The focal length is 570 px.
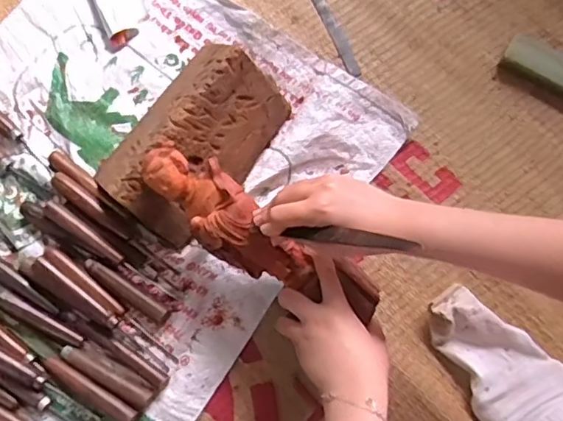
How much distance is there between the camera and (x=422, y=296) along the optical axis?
0.624 m

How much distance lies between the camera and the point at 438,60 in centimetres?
67.7

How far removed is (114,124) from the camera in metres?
0.665

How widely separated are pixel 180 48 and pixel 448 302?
423 millimetres

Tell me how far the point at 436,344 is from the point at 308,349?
0.564ft

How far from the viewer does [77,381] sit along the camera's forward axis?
60.4 cm

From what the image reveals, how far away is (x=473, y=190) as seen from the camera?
64.7cm

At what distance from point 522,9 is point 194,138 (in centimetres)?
42.0

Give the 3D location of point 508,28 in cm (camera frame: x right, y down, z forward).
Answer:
(27.0, -21.7, 67.6)

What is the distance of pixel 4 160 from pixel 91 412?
0.985 feet

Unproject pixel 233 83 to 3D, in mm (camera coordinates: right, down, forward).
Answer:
(-51, -136, 607)

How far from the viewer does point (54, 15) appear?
694 millimetres

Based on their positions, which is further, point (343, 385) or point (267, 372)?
point (267, 372)

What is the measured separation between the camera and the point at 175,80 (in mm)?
665

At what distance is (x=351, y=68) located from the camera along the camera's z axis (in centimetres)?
67.2

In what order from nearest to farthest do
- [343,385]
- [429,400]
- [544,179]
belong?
1. [343,385]
2. [429,400]
3. [544,179]

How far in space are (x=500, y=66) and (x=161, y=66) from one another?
398 mm

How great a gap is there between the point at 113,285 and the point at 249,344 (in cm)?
16.1

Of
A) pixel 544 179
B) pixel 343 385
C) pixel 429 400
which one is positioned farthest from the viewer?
pixel 544 179

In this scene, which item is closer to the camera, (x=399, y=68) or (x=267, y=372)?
(x=267, y=372)

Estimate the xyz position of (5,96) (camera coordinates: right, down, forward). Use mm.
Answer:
(-327, -135, 675)

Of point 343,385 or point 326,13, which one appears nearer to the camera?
point 343,385

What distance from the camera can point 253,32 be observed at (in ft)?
2.192
